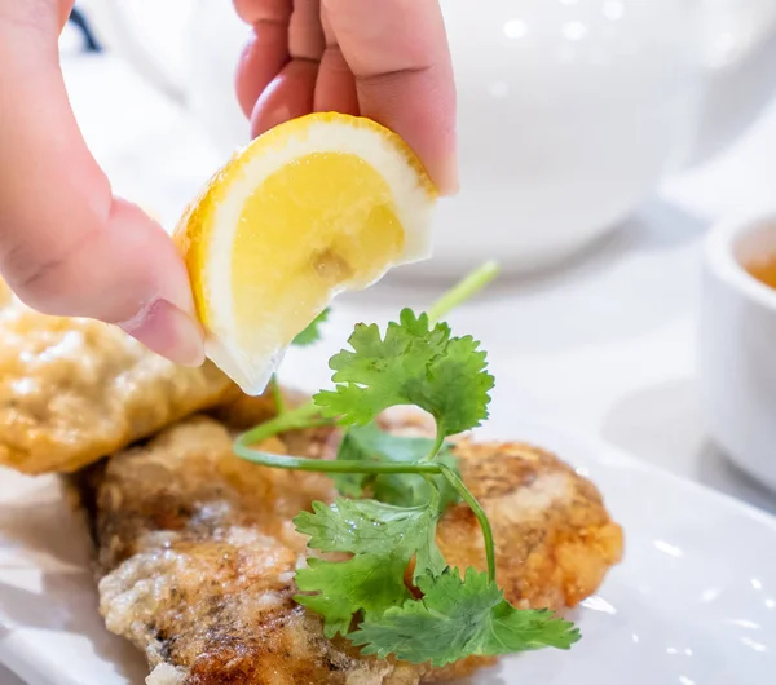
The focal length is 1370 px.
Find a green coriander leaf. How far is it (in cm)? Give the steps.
Position in the image: (459, 623)
Opposite edges: (351, 636), (571, 623)
Apparent size = sqrt((571 - 351)**2 + (636 - 623)**2) = 220 px
Physical size ~ 3.9 cm
Distance = focal length * physical size / apparent size = 1370 * 3.9 / 220 = 24.3 cm
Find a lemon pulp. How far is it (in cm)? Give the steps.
Position in the image: (309, 243)
Opposite edges: (239, 344), (371, 168)
Apparent size = sqrt((371 - 239)**2 + (344 - 168)**2) = 220 px
Physical size ~ 4.1 cm
Distance = focal length * physical size / apparent size = 1370 * 4.1 / 220 = 25.5 cm
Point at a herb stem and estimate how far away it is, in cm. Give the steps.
Position in the image: (326, 464)
Opposite edges: (236, 454), (440, 472)
Apparent size = sqrt((440 - 236)**2 + (472 - 454)**2) = 205 px
Physical size ~ 4.1 cm
Distance = focal length * physical size / apparent size = 1370 * 4.1 / 205 = 27.4 cm
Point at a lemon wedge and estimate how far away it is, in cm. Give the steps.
Position in the image: (298, 233)
Opposite edges: (204, 328), (398, 137)
Apparent size = sqrt((398 - 204)**2 + (328 - 137)**2) = 272 px
Physical size ~ 5.0 cm
Distance = focal length * physical size / apparent size = 1370 * 5.0 / 272 = 25.2 cm
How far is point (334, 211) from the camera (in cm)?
25.8
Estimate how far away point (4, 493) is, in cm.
29.9
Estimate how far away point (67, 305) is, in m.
0.21
